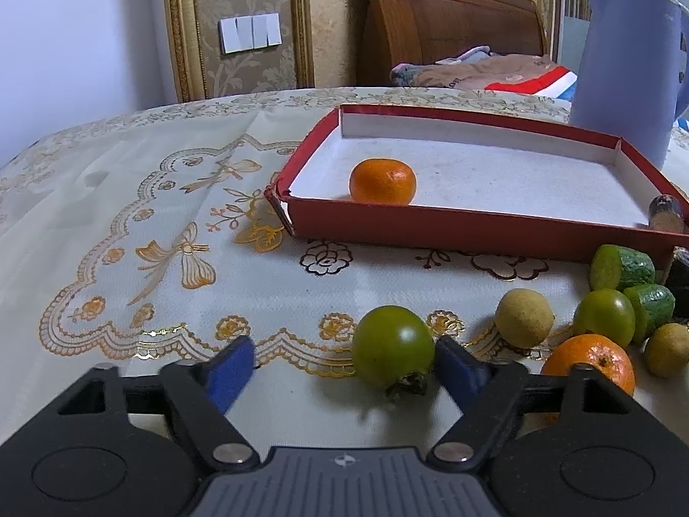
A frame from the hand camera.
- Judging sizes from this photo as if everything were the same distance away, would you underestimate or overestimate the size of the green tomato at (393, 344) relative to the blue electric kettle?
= overestimate
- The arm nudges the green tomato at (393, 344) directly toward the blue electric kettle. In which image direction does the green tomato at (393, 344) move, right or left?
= right
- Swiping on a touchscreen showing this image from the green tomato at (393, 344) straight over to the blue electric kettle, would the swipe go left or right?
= right
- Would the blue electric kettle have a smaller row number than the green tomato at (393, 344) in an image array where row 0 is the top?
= yes
